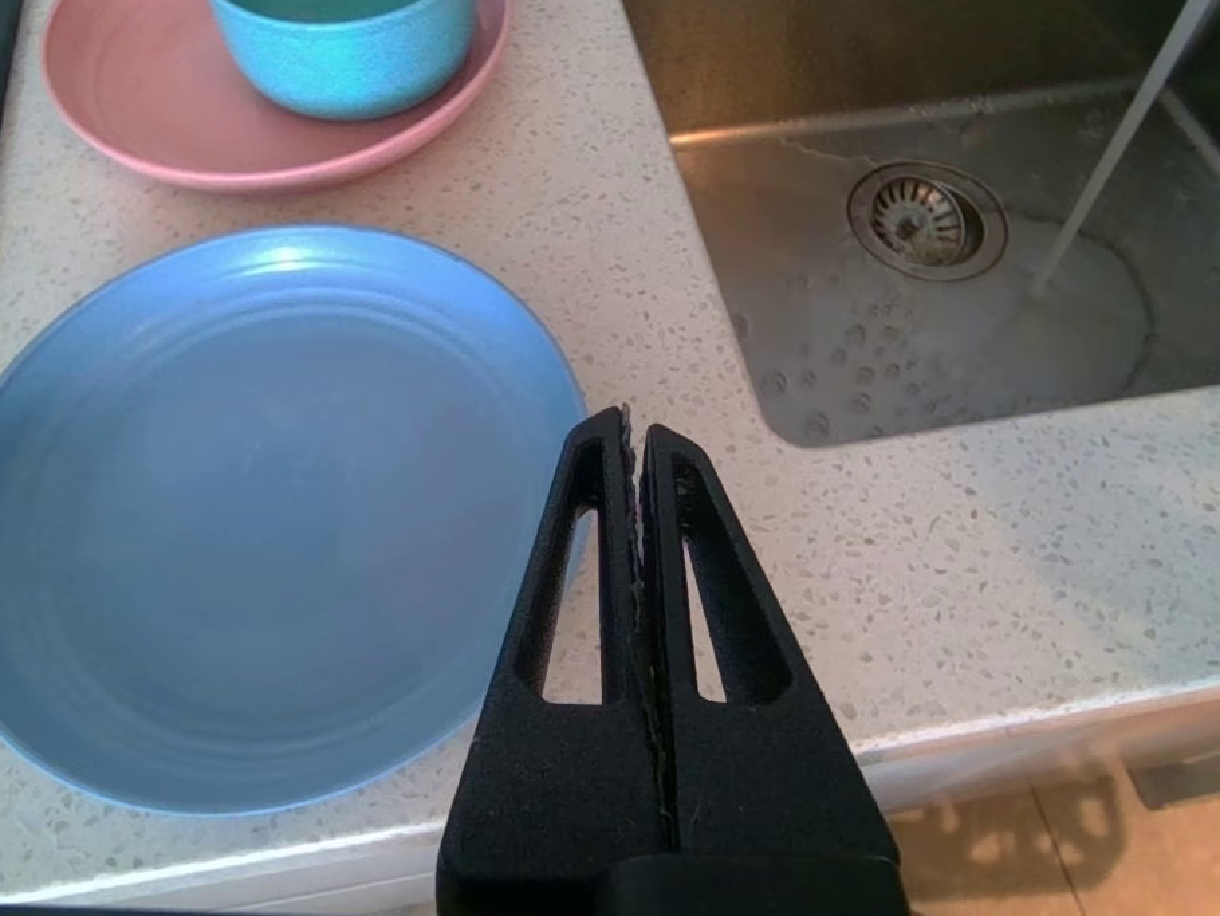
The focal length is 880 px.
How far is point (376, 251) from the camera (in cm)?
31.8
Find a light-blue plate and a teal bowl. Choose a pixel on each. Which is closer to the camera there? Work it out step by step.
Light-blue plate: pixel (250, 478), depth ≈ 30.0 cm
Teal bowl: pixel (345, 51), depth ≈ 33.6 cm
Comparison: 30.0 < 33.6
Answer: light-blue plate
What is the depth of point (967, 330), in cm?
61.5
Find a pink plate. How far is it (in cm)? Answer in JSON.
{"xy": [154, 95], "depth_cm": 38.8}
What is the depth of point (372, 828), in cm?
24.9
